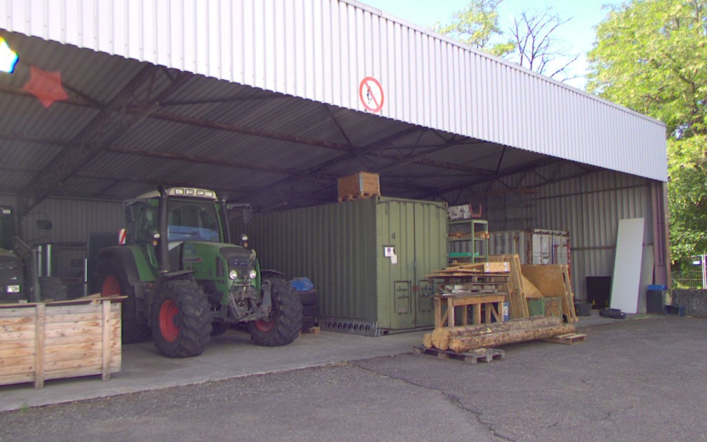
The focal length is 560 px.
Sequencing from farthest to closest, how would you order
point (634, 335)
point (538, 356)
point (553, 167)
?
point (553, 167)
point (634, 335)
point (538, 356)

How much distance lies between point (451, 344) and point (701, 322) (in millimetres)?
9556

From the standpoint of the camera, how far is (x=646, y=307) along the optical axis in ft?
57.9

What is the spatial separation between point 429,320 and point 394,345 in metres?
3.08

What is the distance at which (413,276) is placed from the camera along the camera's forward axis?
41.8ft

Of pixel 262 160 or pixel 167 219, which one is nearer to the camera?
pixel 167 219

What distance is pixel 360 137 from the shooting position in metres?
16.7

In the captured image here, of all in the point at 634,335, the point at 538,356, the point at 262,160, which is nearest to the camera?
the point at 538,356

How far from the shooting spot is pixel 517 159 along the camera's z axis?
21.4m

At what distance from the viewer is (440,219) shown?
13584mm

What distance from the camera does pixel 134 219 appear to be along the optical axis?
35.7ft

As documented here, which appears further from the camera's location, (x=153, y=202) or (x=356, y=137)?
(x=356, y=137)

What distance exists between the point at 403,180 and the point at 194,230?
520 inches

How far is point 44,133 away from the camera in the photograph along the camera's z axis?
13538 mm

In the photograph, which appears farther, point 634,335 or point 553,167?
point 553,167

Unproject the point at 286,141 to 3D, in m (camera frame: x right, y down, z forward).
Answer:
(-1.95, -2.20, 16.27)

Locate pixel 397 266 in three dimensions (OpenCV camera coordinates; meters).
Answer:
(0.94, 0.96, 12.46)

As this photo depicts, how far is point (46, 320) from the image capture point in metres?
6.43

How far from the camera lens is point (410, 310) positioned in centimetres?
1261

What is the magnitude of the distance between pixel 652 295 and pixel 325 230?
10.5 metres

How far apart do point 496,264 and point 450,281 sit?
3.36ft

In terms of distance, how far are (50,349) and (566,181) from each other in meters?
18.1

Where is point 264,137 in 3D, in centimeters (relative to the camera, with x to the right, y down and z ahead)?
(-252, -226, 1567)
